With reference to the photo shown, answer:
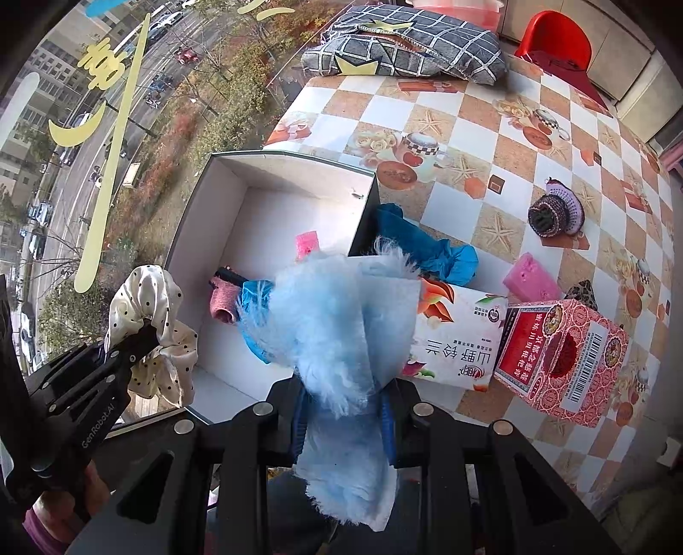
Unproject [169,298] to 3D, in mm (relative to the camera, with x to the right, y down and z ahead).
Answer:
(-111, 4, 140)

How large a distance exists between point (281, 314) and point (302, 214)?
9.89 inches

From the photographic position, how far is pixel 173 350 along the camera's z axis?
14.1 cm

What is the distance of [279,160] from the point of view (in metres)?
0.25

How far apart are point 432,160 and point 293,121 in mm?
224

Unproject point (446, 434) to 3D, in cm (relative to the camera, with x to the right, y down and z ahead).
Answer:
(2.9, 4.0, 6.2)

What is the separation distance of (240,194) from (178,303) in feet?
0.81

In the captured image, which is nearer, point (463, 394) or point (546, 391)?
point (546, 391)

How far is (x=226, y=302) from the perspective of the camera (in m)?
0.28

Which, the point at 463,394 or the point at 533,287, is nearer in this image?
the point at 533,287

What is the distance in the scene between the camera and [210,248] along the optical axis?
0.32 metres

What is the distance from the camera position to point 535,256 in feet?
0.86

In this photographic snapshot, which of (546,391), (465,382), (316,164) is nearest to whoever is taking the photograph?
(546,391)

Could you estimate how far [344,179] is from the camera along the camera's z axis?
247 millimetres

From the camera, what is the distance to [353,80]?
33.6 centimetres

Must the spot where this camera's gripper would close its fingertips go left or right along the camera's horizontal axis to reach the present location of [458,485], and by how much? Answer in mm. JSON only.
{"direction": "right", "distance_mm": 25}

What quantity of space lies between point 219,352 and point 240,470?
0.32m

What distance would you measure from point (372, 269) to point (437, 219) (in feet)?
0.75

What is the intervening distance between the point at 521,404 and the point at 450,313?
177 mm

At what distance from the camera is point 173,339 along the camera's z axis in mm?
143

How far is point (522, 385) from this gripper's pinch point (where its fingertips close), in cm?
13.5

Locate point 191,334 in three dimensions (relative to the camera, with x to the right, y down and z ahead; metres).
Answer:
(-0.103, 0.028, 0.155)

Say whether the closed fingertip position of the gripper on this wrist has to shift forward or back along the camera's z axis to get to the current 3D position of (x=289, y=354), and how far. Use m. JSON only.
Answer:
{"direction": "back", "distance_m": 0.030}

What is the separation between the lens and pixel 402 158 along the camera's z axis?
308 millimetres

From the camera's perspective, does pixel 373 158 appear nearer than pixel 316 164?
No

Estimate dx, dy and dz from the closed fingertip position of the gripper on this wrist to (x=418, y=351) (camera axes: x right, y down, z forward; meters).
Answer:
(0.064, 0.017, 0.094)

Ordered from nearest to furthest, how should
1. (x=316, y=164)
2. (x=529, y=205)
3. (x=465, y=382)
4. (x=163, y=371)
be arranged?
(x=163, y=371), (x=465, y=382), (x=316, y=164), (x=529, y=205)
